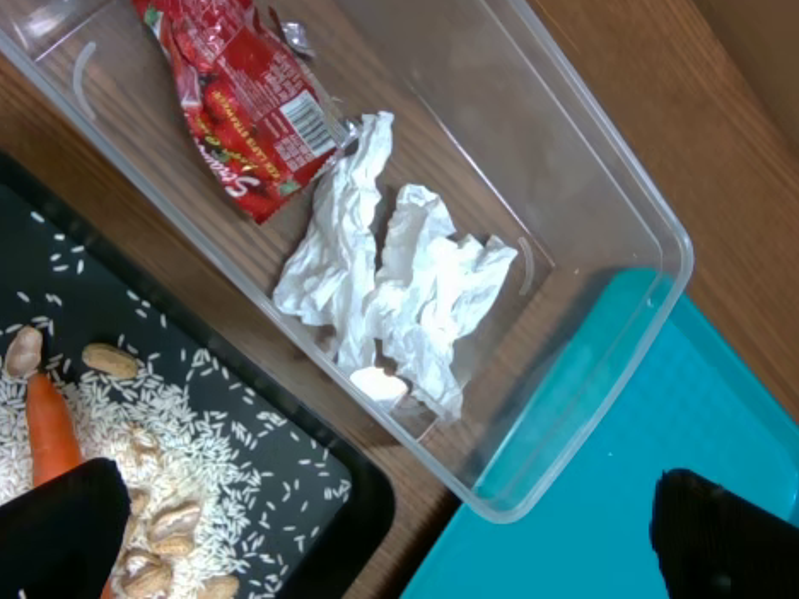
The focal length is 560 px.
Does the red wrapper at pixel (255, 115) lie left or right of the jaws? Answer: Left.
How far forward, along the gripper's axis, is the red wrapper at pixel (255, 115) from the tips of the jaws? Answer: 8.7 inches.
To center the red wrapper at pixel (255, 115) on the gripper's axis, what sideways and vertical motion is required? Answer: Left: 2.7 inches, up: 1.2 inches.
